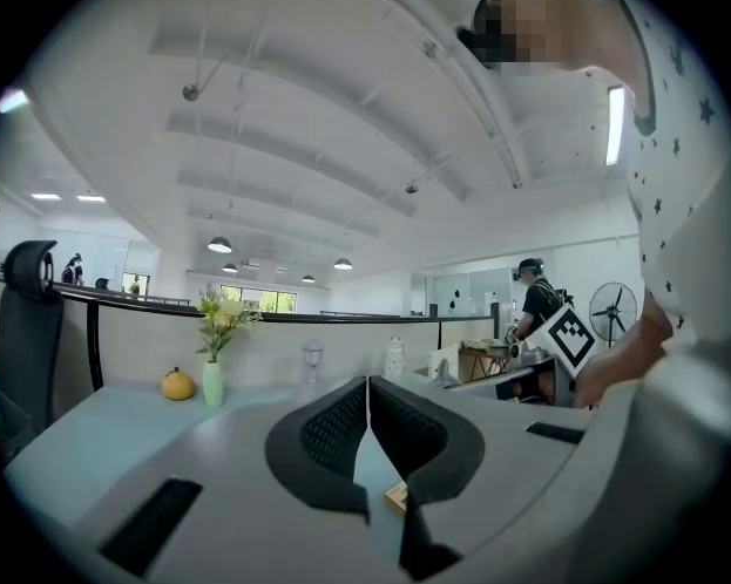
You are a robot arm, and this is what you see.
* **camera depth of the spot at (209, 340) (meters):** 0.37
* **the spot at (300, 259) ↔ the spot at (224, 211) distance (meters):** 2.84
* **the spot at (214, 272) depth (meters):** 4.55
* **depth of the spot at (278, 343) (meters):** 0.59
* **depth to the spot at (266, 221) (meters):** 4.44
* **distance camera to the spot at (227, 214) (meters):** 3.77
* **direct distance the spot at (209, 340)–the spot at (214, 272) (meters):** 6.06
